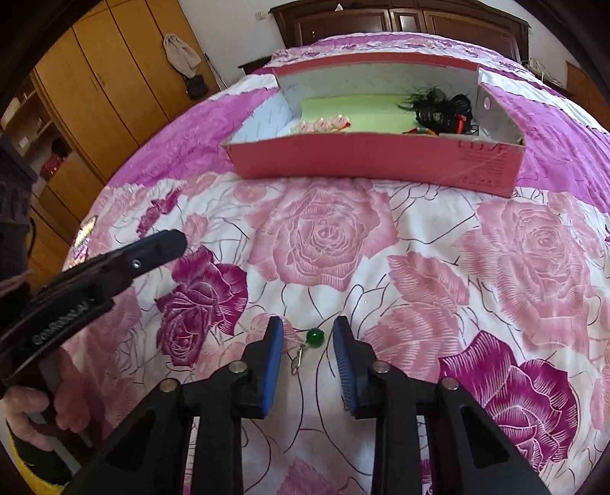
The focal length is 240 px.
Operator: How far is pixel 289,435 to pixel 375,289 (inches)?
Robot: about 3.6 in
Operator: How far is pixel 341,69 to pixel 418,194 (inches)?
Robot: about 8.1 in
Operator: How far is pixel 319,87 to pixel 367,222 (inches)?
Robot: about 9.2 in
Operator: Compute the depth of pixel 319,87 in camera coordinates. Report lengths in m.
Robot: about 0.251 m
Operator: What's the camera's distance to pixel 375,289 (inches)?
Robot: about 5.1 in
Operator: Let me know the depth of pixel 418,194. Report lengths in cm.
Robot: about 15.8 cm
